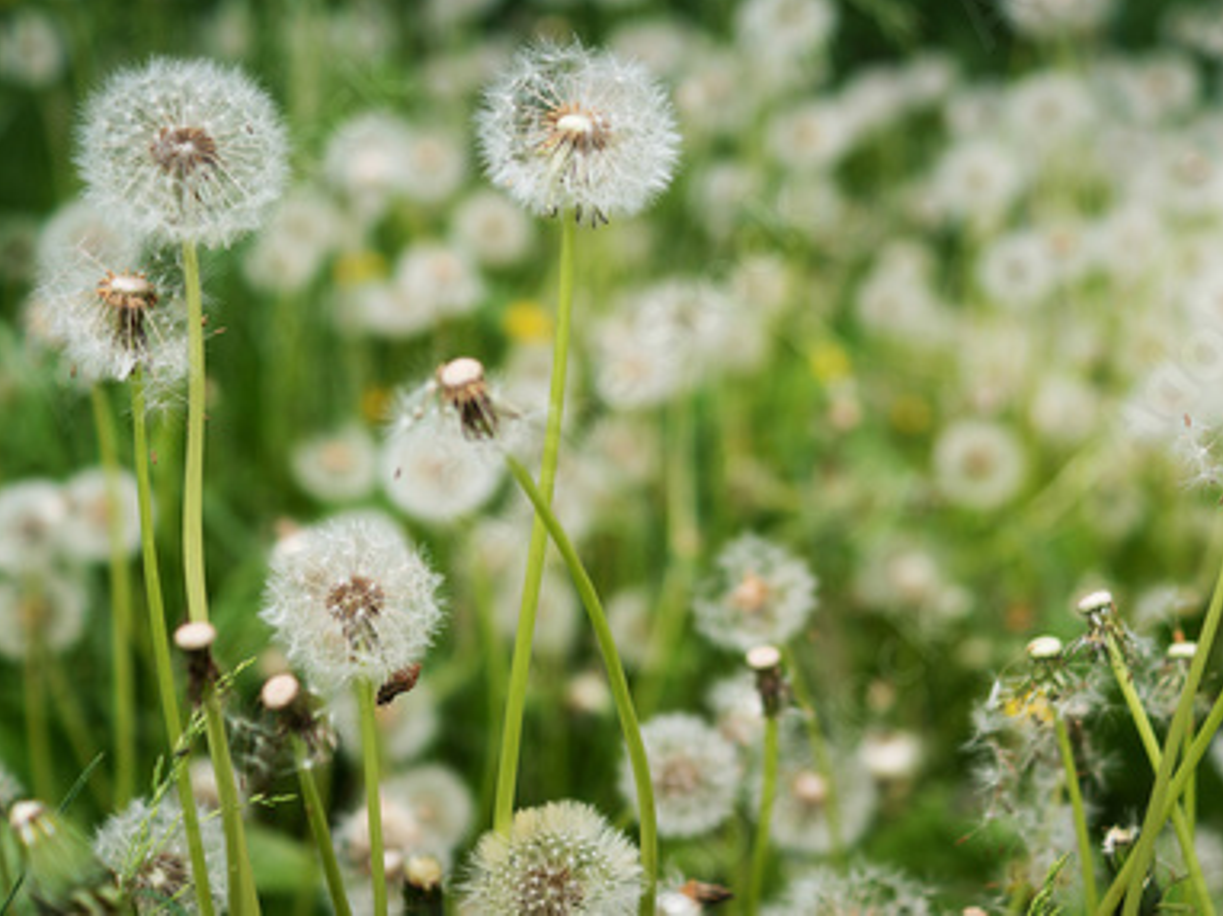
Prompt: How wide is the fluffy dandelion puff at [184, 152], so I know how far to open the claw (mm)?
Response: 46

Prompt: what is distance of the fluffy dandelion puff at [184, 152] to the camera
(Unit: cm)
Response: 47.1

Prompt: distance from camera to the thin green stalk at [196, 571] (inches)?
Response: 18.0

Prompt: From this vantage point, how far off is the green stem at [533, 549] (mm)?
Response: 467

